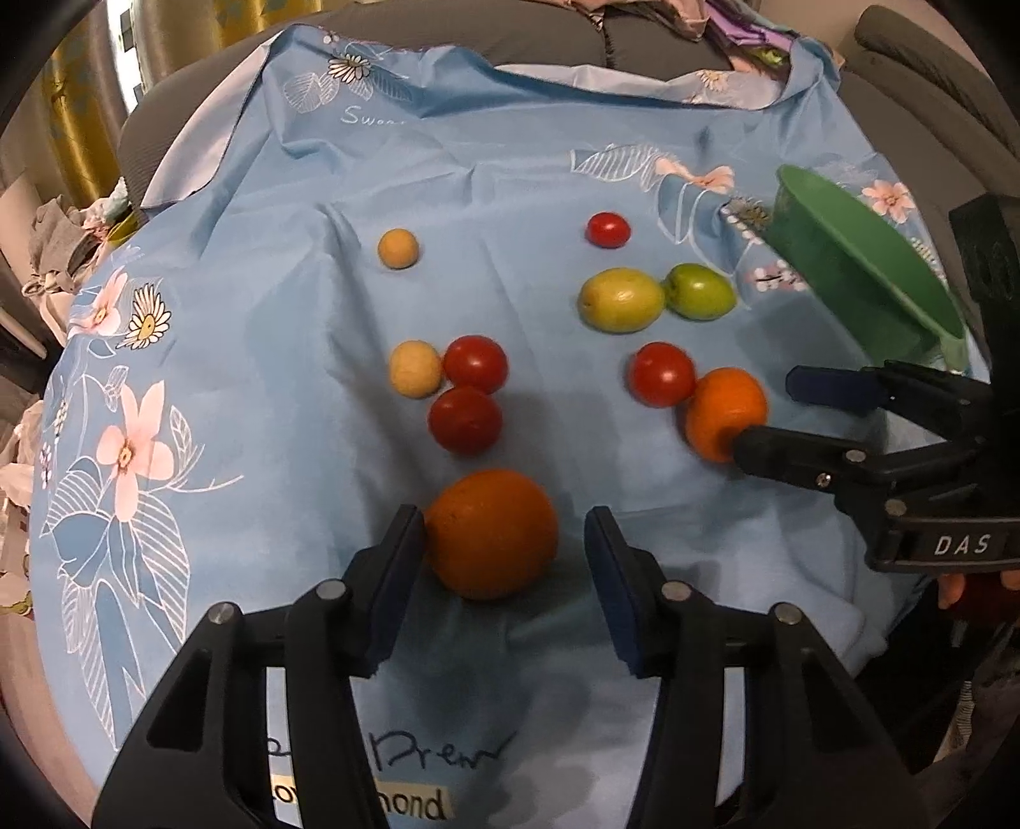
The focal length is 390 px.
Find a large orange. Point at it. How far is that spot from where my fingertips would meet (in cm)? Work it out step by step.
Where the fingertips would meet: at (510, 518), depth ≈ 13.1 cm
Large orange: at (494, 530), depth ≈ 9.9 cm
Forward = object depth - fingertip depth = 9.9 - 13.1 = -3.2 cm
Right of the fingertips ≈ -0.4 cm
Down from the fingertips ≈ -0.5 cm
Straight-line distance = sqrt(forward^2 + right^2 + down^2) = sqrt((-3.2)^2 + (-0.4)^2 + (-0.5)^2) = 3.3 cm
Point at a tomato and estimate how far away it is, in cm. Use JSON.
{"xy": [660, 372], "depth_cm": 16.3}
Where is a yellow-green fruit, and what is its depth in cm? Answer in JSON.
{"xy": [621, 300], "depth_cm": 18.3}
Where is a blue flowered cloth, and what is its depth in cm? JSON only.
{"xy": [231, 441], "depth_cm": 15.8}
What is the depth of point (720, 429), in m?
0.141
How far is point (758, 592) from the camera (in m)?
0.102
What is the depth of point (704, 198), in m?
0.239
